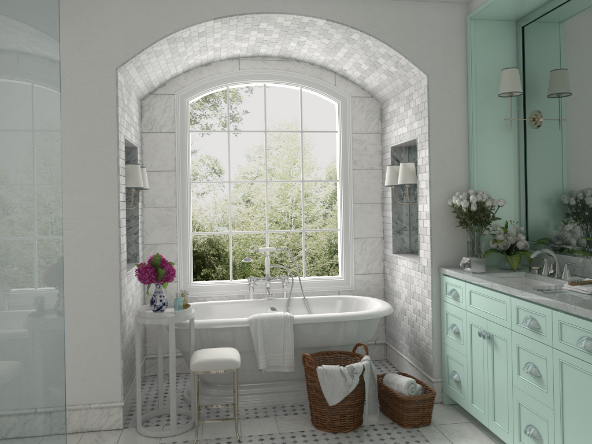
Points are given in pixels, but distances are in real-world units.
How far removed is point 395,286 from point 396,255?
12.8 inches

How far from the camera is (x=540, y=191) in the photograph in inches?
161

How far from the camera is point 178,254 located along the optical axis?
515 cm

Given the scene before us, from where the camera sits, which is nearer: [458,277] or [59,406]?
[59,406]

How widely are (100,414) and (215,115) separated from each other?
7.20 metres

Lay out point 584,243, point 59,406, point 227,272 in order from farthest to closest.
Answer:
point 227,272, point 584,243, point 59,406

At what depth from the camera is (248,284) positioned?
4986mm

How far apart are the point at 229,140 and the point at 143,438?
2.83 metres

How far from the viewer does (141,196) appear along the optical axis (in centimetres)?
506

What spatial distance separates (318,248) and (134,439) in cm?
707

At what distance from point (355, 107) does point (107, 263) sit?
2968 millimetres

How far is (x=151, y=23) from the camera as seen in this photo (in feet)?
13.0

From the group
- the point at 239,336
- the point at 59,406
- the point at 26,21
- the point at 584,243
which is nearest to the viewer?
the point at 26,21

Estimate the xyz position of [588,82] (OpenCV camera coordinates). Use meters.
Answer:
(2.02, -0.81, 3.55)

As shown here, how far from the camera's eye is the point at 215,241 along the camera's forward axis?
1025 centimetres

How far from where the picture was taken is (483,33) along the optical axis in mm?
4314

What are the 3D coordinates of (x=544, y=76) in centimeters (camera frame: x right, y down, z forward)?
(195, -97, 402)

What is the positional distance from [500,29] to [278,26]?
1887 mm

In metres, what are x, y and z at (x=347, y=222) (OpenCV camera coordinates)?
(0.54, 0.23, 5.42)

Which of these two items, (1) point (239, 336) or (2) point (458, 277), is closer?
(2) point (458, 277)

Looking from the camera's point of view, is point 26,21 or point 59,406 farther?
point 59,406

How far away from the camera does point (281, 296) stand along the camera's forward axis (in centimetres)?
531

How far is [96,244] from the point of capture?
388 cm
